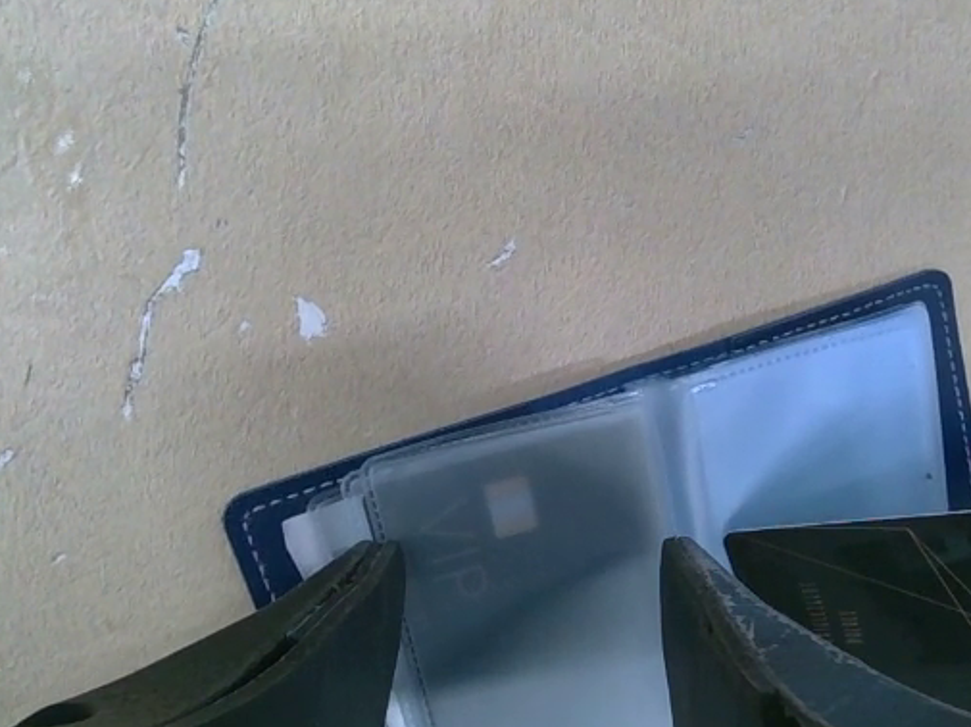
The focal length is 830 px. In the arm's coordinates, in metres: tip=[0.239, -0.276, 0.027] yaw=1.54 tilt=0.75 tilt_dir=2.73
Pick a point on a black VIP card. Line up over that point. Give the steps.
Black VIP card: at (902, 587)
Going straight down, the gripper lands at: (515, 543)
Error right in the picture ≈ 0.066 m
Error up in the picture ≈ -0.006 m
Picture right, in the arm's axes = (cos(yaw), sin(yaw)) = (cos(1.54), sin(1.54)) = (0.031, 1.000)
Picture up, in the arm's axes = (-sin(yaw), cos(yaw)) = (-1.000, 0.031)
Move = error right × picture right + error up × picture up = 0.066 × (0.031, 1.000) + (-0.006) × (-1.000, 0.031) = (0.008, 0.066) m
New position = tip + move = (0.239, -0.276) + (0.008, 0.066) = (0.247, -0.210) m
Distance to move = √(0.008² + 0.066²) = 0.066 m
Lined up already (within 0.02 m)? 0.066 ≥ 0.02, so no
